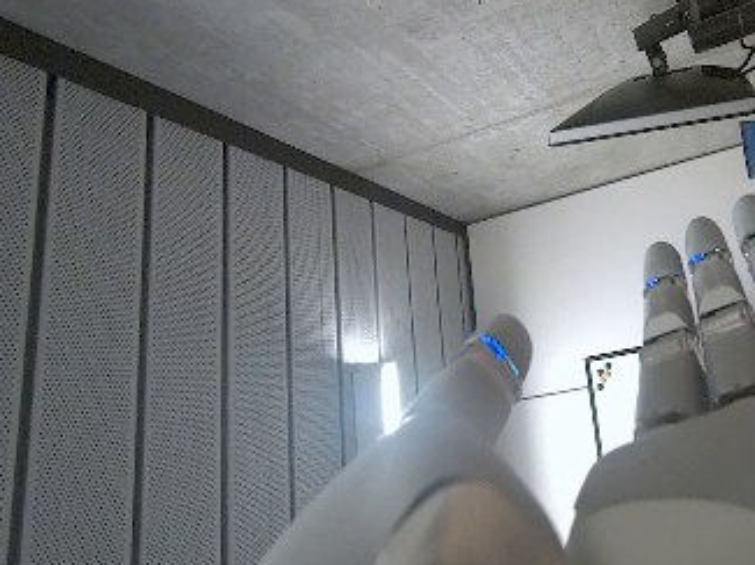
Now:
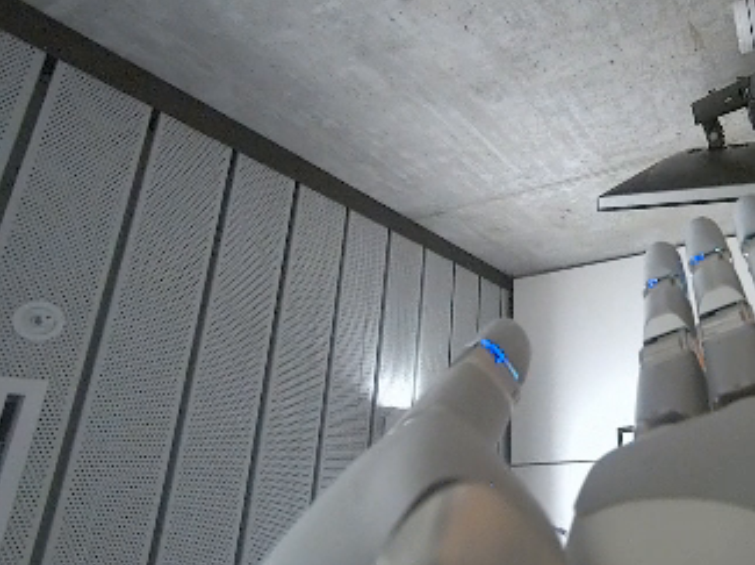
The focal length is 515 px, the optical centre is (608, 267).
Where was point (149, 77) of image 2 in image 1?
[37, 38]
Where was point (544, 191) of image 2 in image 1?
[491, 132]
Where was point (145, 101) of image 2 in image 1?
[36, 65]
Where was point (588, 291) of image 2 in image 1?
[545, 231]
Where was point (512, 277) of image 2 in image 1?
[465, 224]
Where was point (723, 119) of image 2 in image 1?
[665, 44]
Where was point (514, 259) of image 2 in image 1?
[466, 204]
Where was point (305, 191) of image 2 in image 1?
[235, 152]
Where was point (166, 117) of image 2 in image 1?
[65, 82]
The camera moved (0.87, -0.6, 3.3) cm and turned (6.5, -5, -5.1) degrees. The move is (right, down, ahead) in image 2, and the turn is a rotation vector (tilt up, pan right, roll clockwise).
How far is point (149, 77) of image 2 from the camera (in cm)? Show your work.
Match in image 1: (37, 38)
Lens distortion: small, but non-square pixels can throw off triangulation
Depth by eye ≈ 128.4 cm
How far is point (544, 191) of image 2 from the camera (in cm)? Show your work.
Match in image 1: (491, 132)
Lens distortion: small, but non-square pixels can throw off triangulation
Depth by eye ≈ 190.6 cm
